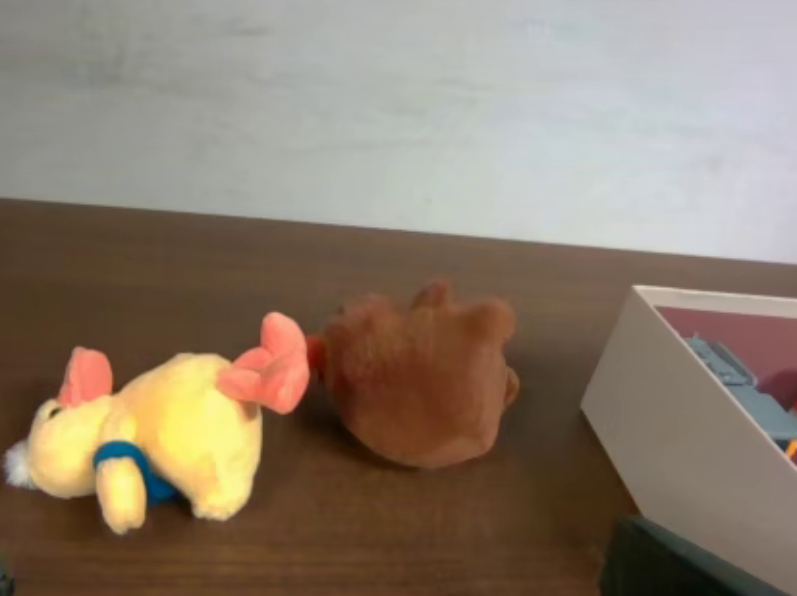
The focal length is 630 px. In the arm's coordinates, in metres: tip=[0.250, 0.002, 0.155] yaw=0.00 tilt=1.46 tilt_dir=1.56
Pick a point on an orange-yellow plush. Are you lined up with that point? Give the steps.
Orange-yellow plush: pixel (164, 436)
Going straight down, the gripper lands: below the image
Error right in the image ≈ -0.054 m
Error up in the image ≈ 0.151 m
Image right, in the arm's axes = (cos(yaw), sin(yaw)) = (cos(0.00), sin(0.00)) = (1.000, 0.000)
Image up, in the arm's axes = (-sin(yaw), cos(yaw)) = (0.000, 1.000)
Move = error right × image right + error up × image up = -0.054 × (1.000, 0.000) + 0.151 × (0.000, 1.000) = (-0.054, 0.151) m
Target = tip + move = (0.250, 0.002) + (-0.054, 0.151) = (0.196, 0.153) m
Length of the move = √((-0.054)² + 0.151²) = 0.160 m
Lined up (within 0.02 m)? 0.160 ≥ 0.02, so no
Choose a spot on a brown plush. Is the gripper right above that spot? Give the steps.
Brown plush: pixel (421, 377)
Going straight down, the gripper lands: below the image
Error right in the image ≈ 0.068 m
Error up in the image ≈ 0.200 m
Image right, in the arm's axes = (cos(yaw), sin(yaw)) = (cos(0.00), sin(0.00)) = (1.000, 0.000)
Image up, in the arm's axes = (-sin(yaw), cos(yaw)) = (0.000, 1.000)
Move = error right × image right + error up × image up = 0.068 × (1.000, 0.000) + 0.200 × (0.000, 1.000) = (0.068, 0.200) m
Target = tip + move = (0.250, 0.002) + (0.068, 0.200) = (0.318, 0.202) m
Length of the move = √(0.068² + 0.200²) = 0.211 m
Lined up (within 0.02 m)? 0.211 ≥ 0.02, so no
